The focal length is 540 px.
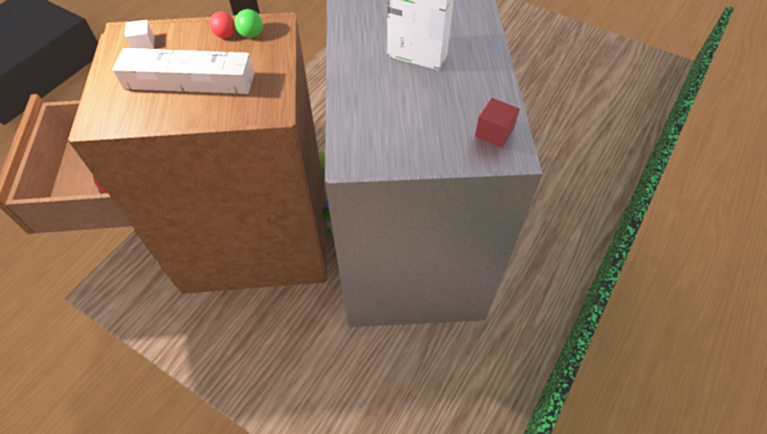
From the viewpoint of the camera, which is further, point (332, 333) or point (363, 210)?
point (332, 333)

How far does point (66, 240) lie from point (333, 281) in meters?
1.705

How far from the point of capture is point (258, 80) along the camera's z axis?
82.5 cm

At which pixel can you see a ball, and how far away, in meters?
[222, 24], 0.850 meters

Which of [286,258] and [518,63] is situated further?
[518,63]

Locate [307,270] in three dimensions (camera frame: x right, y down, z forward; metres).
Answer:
(-0.161, 0.113, 1.133)

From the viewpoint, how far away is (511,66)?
2.739ft

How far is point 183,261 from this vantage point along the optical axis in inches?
41.70

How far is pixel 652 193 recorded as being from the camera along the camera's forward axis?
1.096 meters

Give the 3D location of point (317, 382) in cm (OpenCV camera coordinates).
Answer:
(-13.1, 32.6, 106.5)

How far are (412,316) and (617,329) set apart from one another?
1332 mm

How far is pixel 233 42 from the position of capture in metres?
0.875

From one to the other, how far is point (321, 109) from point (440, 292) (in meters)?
0.695

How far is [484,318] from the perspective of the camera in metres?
1.126

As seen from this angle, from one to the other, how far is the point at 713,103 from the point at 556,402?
2.522 m

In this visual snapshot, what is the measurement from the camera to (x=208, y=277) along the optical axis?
3.674 feet

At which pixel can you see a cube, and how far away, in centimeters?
(497, 122), 71.3 centimeters

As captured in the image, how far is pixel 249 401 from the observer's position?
1045 mm

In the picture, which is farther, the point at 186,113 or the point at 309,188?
the point at 309,188
